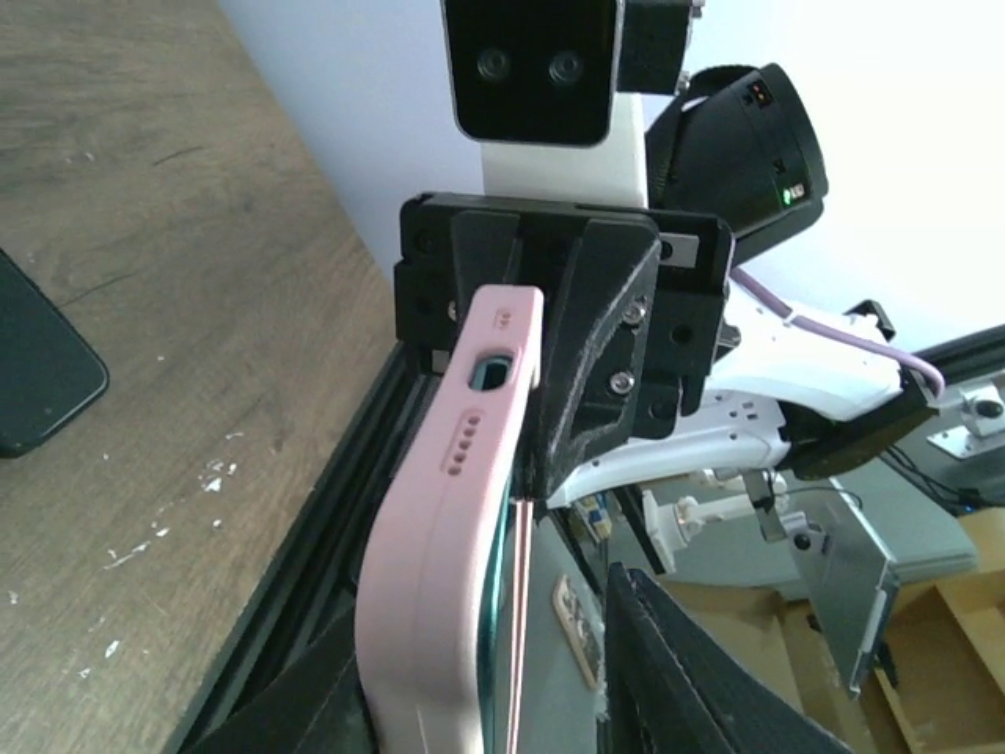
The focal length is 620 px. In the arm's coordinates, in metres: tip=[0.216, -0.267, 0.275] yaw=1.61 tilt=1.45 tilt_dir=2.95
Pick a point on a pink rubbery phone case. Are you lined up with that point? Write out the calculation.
Pink rubbery phone case: at (437, 519)
Where the gripper would land if lowered straight down: left of the picture
Gap right in the picture ≈ -0.038 m, after correcting for the viewing angle (in raw pixels, the point is right of the landing spot)
Gap up in the picture ≈ -0.013 m
Picture right, in the arm's axes = (cos(yaw), sin(yaw)) = (cos(1.61), sin(1.61)) = (-0.039, 0.999)
Picture up, in the arm's axes = (-sin(yaw), cos(yaw)) = (-0.999, -0.039)
Move = gap right × picture right + gap up × picture up = -0.038 × (-0.039, 0.999) + (-0.013) × (-0.999, -0.039) = (0.014, -0.037) m
Goal = tip + move = (0.216, -0.267) + (0.014, -0.037) = (0.230, -0.304) m
Length of the move = √(0.014² + (-0.037)²) = 0.040 m
Lined up (within 0.02 m)? 0.040 ≥ 0.02, so no
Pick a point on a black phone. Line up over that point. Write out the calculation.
Black phone: at (54, 376)
Where the gripper would land if lowered straight down: left of the picture
Gap right in the picture ≈ -0.018 m, after correcting for the viewing angle (in raw pixels, the point is right of the landing spot)
Gap up in the picture ≈ 0.187 m
Picture right, in the arm's axes = (cos(yaw), sin(yaw)) = (cos(1.61), sin(1.61)) = (-0.039, 0.999)
Picture up, in the arm's axes = (-sin(yaw), cos(yaw)) = (-0.999, -0.039)
Move = gap right × picture right + gap up × picture up = -0.018 × (-0.039, 0.999) + 0.187 × (-0.999, -0.039) = (-0.186, -0.025) m
Goal = tip + move = (0.216, -0.267) + (-0.186, -0.025) = (0.030, -0.292) m
Length of the move = √((-0.186)² + (-0.025)²) = 0.188 m
Lined up before moving (within 0.02 m)? 0.188 ≥ 0.02, so no
